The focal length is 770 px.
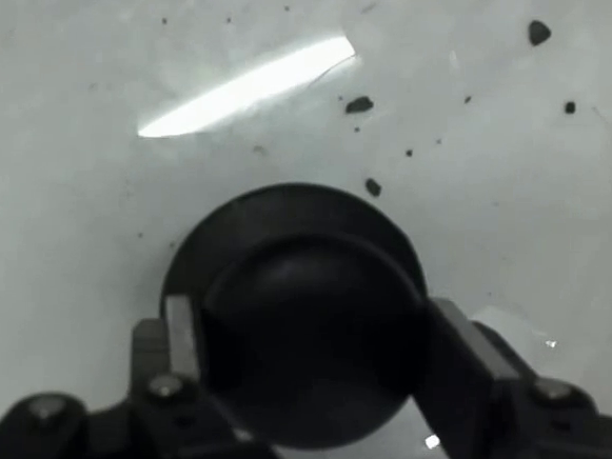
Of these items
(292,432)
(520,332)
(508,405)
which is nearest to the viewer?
(508,405)

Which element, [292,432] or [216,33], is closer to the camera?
[292,432]

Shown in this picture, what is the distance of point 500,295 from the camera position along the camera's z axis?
229 mm

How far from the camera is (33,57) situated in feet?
0.651

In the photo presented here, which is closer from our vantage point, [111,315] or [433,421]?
[433,421]

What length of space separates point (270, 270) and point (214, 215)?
2.6cm

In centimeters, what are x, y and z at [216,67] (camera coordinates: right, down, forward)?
(-2.4, -4.3, 20.7)

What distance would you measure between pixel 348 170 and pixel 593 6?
0.243 ft

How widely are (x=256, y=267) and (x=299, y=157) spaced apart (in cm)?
6.5

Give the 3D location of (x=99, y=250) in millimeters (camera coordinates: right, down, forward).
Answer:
(-57, 6, 210)

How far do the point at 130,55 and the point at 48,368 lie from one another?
9.1cm

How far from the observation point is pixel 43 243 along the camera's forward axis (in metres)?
0.207

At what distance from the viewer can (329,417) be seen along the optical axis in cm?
16.3

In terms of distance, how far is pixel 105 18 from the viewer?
0.200m

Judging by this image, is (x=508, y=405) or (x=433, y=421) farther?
(x=433, y=421)

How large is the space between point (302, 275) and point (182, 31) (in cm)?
8.4

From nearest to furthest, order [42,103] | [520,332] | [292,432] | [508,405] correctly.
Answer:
[508,405], [292,432], [42,103], [520,332]

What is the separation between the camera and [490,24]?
217mm

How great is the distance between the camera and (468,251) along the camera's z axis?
0.225 metres

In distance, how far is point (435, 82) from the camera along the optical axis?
8.55 inches

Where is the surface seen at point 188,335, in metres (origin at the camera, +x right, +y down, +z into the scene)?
(-0.022, 0.020, 0.143)

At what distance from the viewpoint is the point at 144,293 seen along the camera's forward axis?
0.213m

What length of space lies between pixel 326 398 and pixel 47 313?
0.091 m
